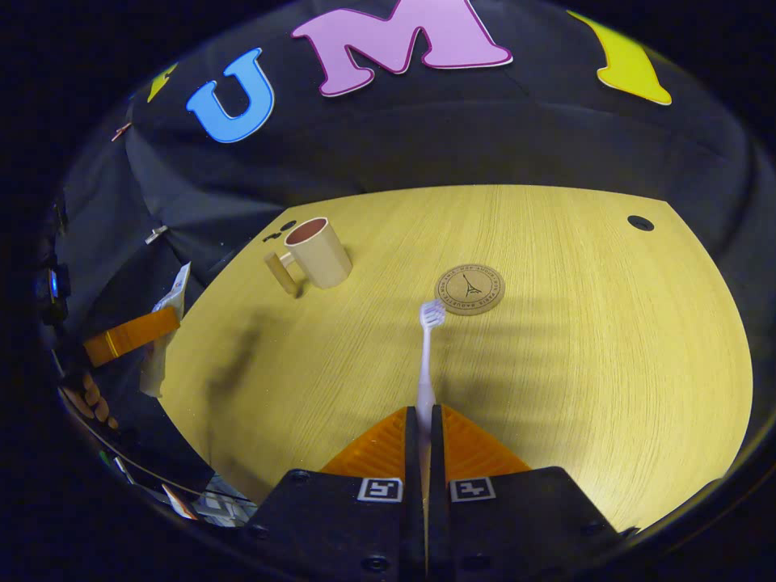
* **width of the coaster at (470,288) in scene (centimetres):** 9.0
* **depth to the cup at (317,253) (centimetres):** 36.1
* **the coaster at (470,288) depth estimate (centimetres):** 34.3
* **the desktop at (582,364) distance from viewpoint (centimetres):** 22.9
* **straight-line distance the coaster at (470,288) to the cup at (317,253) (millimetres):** 226
